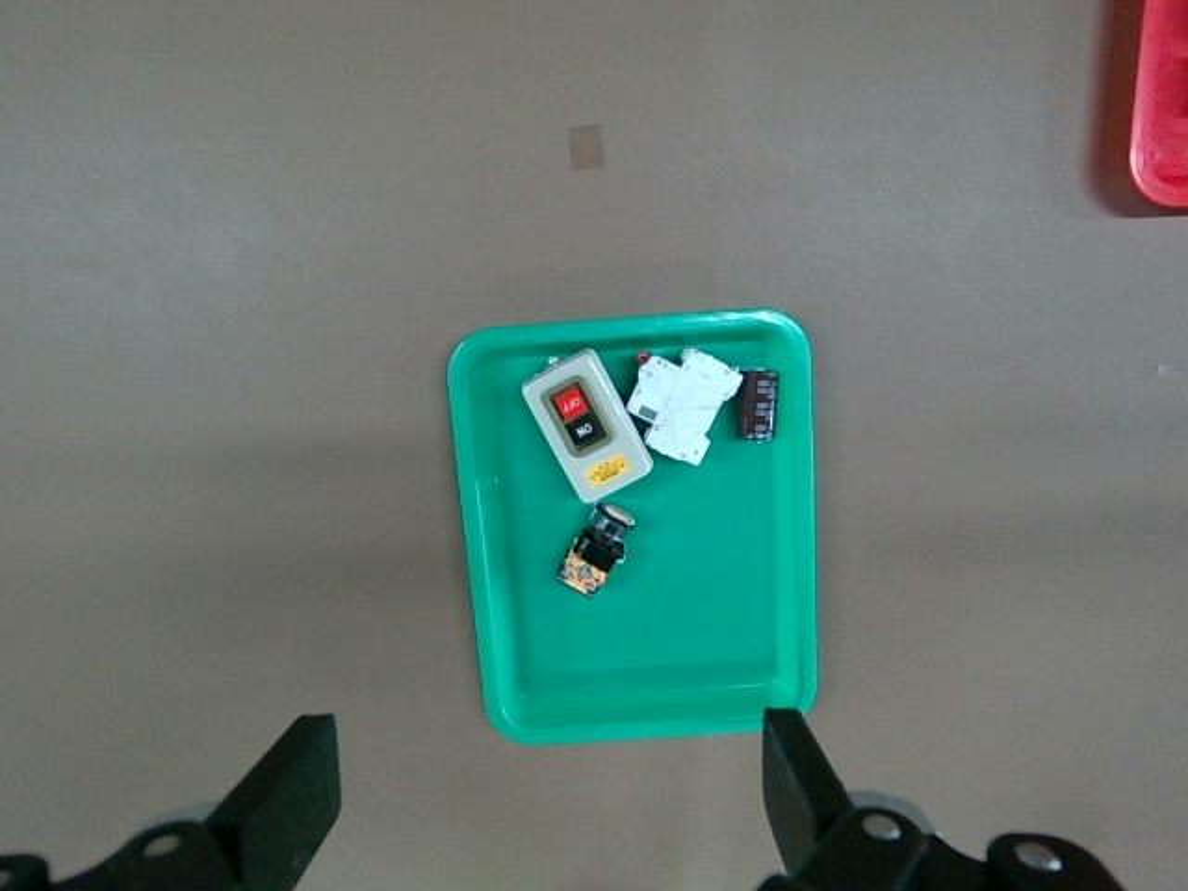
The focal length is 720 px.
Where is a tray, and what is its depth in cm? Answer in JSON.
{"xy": [695, 639], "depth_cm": 59.1}
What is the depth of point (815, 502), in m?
0.570
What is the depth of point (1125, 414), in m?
0.554
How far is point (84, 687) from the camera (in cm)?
60.7
